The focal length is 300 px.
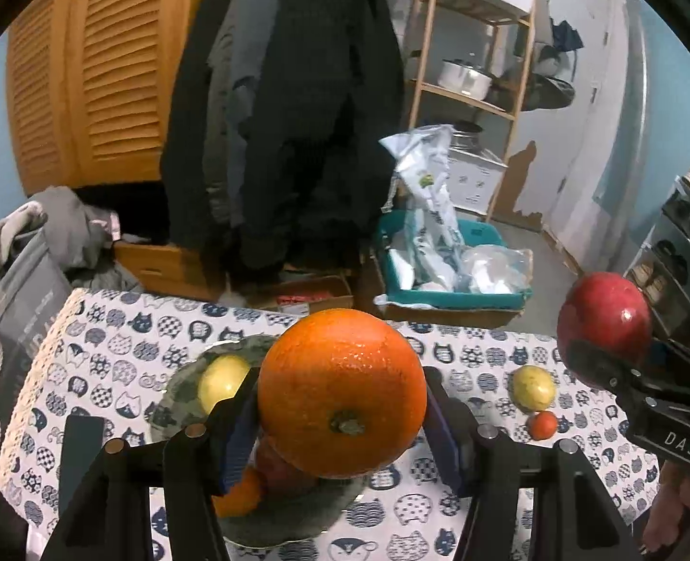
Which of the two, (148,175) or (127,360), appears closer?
(127,360)

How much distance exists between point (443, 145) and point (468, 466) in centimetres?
65.0

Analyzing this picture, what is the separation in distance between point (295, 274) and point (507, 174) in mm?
1427

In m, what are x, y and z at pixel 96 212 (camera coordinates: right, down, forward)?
(-0.756, -0.222, 0.646)

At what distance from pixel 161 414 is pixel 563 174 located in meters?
2.175

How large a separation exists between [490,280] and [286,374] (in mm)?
622

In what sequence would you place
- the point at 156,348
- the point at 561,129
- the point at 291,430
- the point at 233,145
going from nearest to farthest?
the point at 291,430
the point at 156,348
the point at 233,145
the point at 561,129

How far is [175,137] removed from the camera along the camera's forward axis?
0.454m

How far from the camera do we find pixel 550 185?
4.912ft

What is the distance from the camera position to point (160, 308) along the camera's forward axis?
0.384 m

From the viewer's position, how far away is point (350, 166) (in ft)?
1.842

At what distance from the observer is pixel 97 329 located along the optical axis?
0.336m

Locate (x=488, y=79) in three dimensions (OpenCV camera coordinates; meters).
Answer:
(0.388, -0.551, 0.592)

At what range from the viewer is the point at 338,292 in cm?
79.6

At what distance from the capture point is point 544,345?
1.435ft

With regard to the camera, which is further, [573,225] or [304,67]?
[573,225]

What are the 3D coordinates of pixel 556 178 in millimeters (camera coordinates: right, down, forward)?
(1361, -674, 1456)

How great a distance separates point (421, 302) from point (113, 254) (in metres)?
0.893

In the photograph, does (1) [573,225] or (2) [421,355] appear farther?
(1) [573,225]

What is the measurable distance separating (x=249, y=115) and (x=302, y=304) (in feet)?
1.523

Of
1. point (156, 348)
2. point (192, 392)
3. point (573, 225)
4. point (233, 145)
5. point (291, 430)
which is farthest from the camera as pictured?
point (573, 225)

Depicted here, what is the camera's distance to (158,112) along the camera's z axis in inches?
18.34

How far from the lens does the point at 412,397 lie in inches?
3.36
